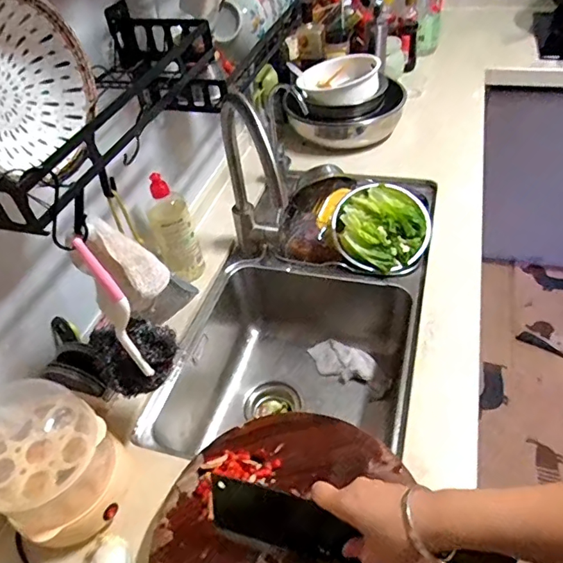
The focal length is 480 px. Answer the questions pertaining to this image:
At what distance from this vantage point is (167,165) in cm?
93.7

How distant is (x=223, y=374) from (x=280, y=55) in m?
0.79

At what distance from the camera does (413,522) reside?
40.6 cm

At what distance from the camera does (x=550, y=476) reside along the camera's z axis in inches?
53.72

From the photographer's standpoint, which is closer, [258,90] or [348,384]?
[348,384]

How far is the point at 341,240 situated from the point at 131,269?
0.48 meters

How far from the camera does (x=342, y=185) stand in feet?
3.50

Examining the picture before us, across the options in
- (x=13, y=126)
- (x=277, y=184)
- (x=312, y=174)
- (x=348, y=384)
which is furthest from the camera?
(x=312, y=174)

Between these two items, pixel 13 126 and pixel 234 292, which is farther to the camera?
pixel 234 292

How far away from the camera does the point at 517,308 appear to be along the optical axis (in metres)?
1.77

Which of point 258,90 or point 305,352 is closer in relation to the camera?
point 305,352

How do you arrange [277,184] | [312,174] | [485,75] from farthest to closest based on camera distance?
1. [485,75]
2. [312,174]
3. [277,184]

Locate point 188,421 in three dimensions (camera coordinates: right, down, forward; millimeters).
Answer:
(-168, 254, 866)

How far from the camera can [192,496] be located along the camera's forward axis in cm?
58.1

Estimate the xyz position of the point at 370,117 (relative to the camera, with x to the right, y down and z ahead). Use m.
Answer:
(0.214, -0.393, 1.142)

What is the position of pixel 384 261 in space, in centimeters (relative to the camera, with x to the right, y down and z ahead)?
(19.4, -3.8, 90.1)

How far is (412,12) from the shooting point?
1373 millimetres

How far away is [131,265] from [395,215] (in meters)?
0.54

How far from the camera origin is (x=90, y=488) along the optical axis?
1.935 feet

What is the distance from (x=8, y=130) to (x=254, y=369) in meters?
0.65

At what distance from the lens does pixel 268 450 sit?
24.08 inches

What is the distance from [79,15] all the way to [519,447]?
151.2 centimetres

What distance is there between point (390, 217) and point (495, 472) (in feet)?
2.90
